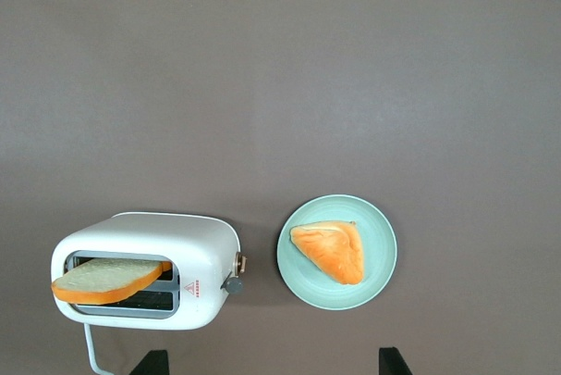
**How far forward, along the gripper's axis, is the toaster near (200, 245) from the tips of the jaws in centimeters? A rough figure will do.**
~31 cm

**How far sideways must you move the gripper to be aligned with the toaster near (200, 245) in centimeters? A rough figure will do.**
12 cm to the left

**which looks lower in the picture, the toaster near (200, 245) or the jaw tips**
the jaw tips

